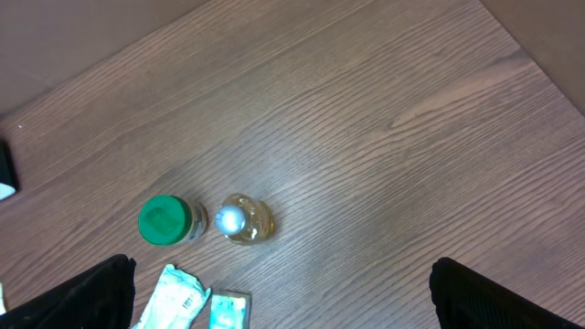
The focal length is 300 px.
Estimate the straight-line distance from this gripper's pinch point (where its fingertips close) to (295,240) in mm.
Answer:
365

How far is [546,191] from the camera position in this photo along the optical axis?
0.435 m

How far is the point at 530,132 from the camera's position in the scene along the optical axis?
17.86 inches

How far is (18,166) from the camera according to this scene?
512 millimetres

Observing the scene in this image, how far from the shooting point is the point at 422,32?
50.2 centimetres

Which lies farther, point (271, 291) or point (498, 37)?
point (498, 37)

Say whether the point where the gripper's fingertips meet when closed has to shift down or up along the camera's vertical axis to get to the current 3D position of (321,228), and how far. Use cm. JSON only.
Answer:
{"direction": "down", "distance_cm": 6.4}

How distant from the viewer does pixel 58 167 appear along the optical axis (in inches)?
19.91

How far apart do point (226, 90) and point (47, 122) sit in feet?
1.075

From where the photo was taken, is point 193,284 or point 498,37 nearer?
point 193,284

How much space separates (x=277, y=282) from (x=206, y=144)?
0.809 ft

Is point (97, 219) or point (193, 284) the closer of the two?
point (193, 284)

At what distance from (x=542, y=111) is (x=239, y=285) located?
1.775 feet

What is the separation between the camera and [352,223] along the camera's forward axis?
1.474ft

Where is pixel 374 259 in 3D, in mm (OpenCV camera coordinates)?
(125, 141, 437)

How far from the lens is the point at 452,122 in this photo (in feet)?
1.532

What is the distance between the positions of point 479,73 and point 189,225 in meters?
0.506

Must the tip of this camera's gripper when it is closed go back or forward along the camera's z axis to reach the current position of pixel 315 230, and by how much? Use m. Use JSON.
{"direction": "forward", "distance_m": 0.356}

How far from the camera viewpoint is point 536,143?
450 mm

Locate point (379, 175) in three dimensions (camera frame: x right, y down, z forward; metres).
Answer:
(0.139, 0.020, 0.460)

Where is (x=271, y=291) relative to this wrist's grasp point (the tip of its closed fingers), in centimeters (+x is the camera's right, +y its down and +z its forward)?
(-2.6, 15.6, 34.4)

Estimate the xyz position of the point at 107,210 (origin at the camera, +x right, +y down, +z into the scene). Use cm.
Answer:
(-30.0, 7.8, 48.4)

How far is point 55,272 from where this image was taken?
470 mm

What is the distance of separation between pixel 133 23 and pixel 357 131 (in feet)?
1.394

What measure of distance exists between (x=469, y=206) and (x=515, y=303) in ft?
1.424
